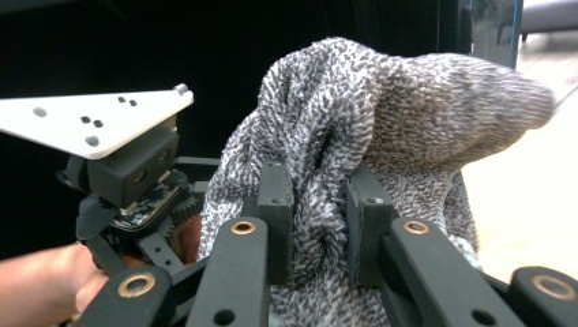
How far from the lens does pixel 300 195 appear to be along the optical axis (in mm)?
88

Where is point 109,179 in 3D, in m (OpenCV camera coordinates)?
(-0.081, 0.007, 0.134)

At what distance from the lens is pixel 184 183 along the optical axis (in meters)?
0.180

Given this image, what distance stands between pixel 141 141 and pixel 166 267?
0.205 ft

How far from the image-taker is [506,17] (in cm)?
148.1

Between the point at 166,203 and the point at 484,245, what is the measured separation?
0.259 m

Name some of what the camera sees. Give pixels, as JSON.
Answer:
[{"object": "grey knitted cloth", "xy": [381, 116]}]

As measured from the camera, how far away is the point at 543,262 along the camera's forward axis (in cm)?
22.8

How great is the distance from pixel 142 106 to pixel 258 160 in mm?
85

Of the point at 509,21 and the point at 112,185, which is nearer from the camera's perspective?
the point at 112,185

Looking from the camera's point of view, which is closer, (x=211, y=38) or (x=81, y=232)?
(x=81, y=232)

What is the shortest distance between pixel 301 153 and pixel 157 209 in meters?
0.111

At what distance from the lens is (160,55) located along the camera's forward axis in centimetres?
88.8

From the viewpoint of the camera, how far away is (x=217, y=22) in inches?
38.65

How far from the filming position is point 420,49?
1273mm

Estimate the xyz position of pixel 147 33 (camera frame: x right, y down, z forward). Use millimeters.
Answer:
(-404, -375, 849)

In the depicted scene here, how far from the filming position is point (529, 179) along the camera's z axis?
0.312 meters

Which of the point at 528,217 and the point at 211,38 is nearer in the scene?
the point at 528,217
